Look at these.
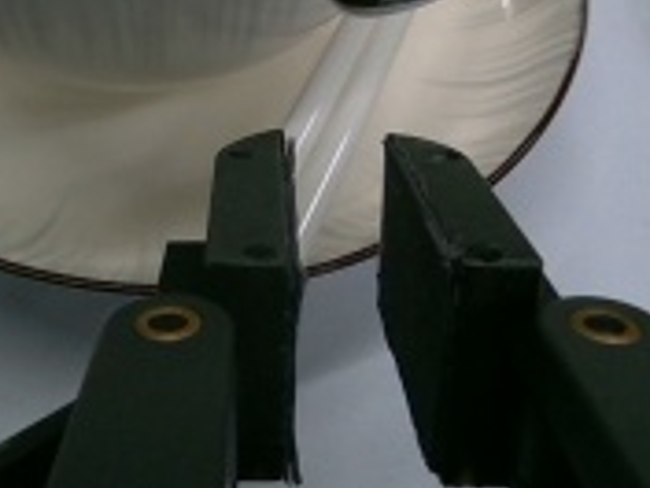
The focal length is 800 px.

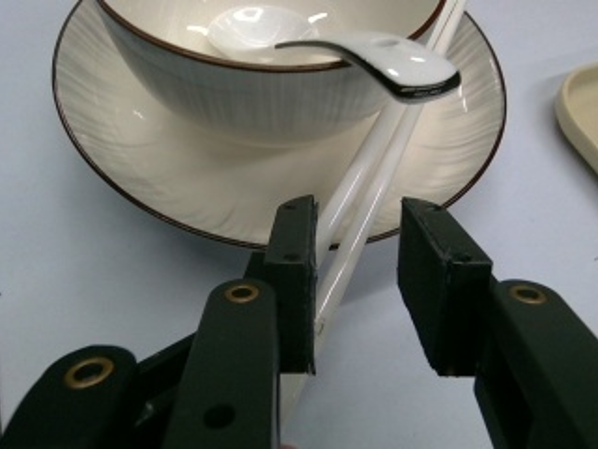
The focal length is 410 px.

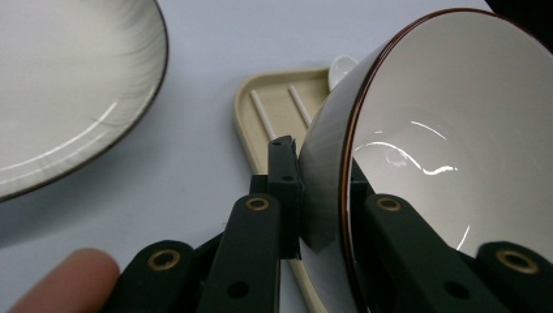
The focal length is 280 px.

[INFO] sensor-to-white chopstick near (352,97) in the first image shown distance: 12.9 centimetres
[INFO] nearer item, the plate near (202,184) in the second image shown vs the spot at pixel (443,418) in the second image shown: The spot at pixel (443,418) in the second image shown
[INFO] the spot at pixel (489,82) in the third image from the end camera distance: 17.7 centimetres
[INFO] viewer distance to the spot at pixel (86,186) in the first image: 15.8 centimetres
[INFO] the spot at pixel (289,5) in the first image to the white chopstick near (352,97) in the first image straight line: 1.8 centimetres
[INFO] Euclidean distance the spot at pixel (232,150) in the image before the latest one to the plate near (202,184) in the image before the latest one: 2.2 centimetres
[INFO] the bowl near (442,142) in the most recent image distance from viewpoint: 16.3 centimetres
